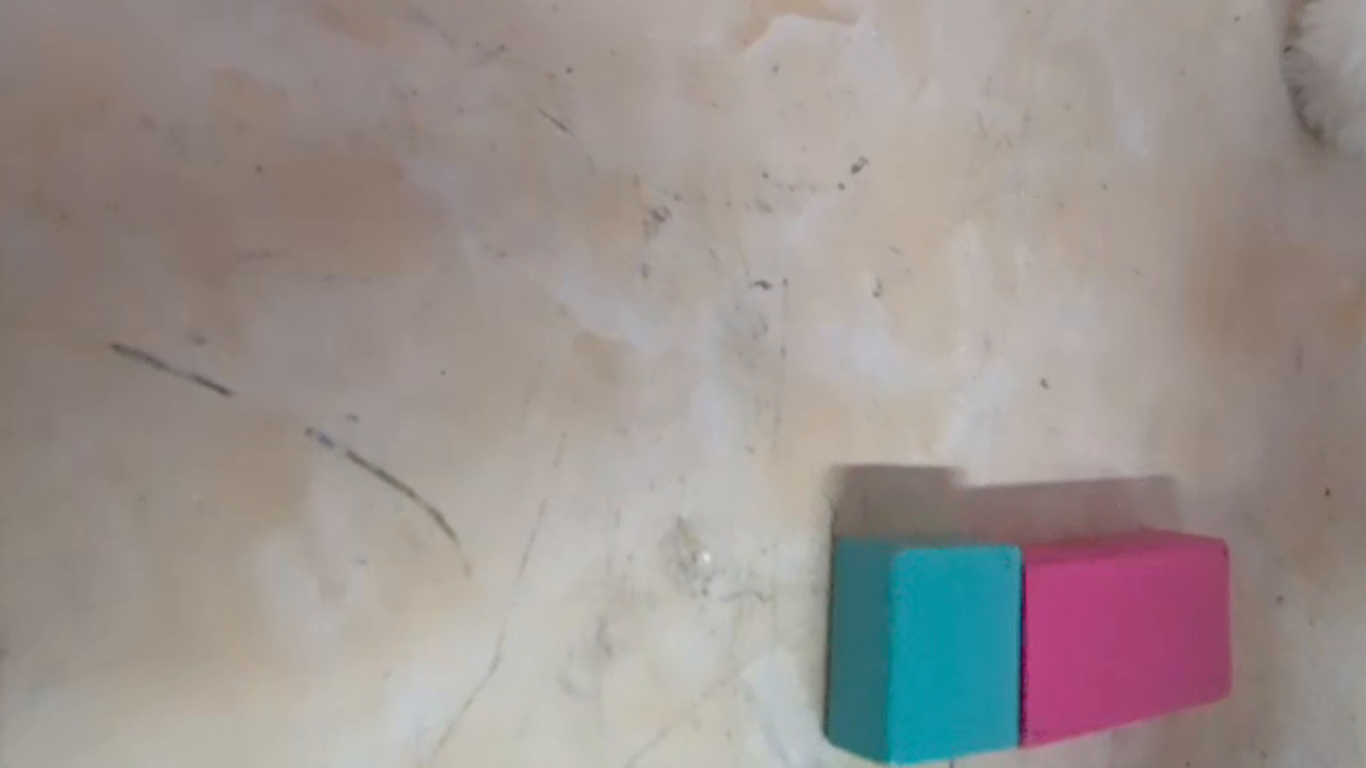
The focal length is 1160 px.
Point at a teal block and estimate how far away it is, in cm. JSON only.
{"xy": [921, 643], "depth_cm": 17.5}
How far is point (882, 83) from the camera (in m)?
0.198
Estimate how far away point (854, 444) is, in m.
0.190
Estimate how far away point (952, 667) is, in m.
0.178
